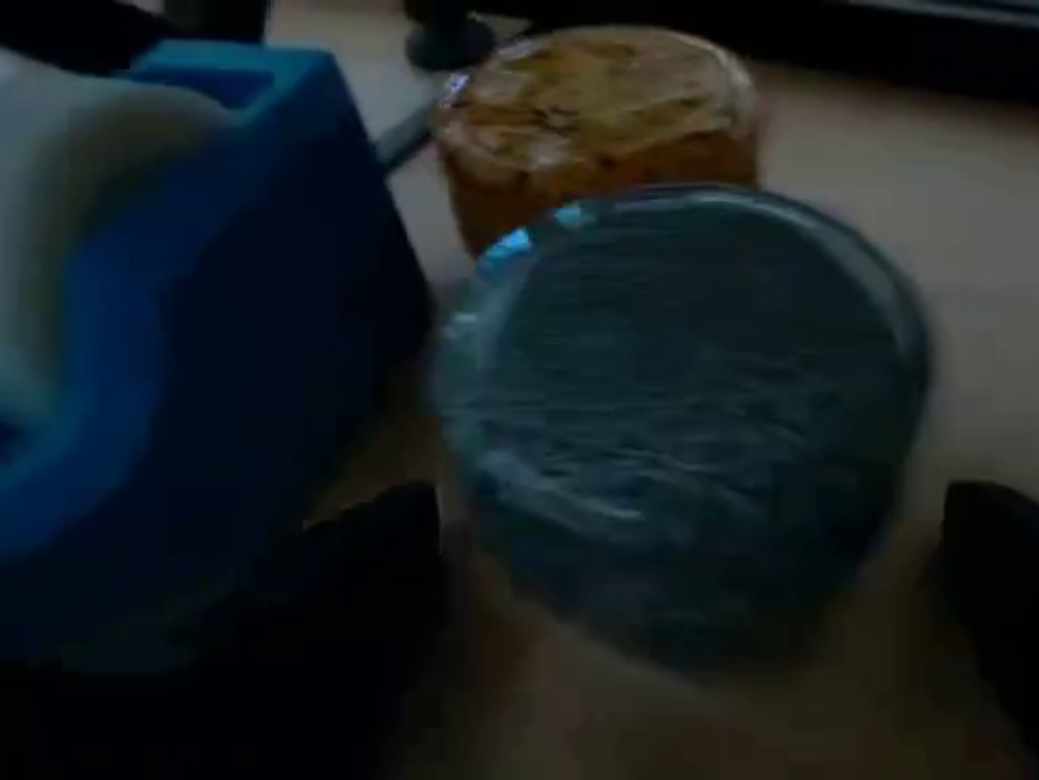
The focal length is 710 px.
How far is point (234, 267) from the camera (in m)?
0.099
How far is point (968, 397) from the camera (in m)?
0.130
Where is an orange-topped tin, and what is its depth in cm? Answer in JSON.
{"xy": [598, 113], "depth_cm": 12.2}
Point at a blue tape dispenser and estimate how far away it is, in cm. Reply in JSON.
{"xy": [128, 326], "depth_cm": 8.8}
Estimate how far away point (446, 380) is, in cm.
8.3
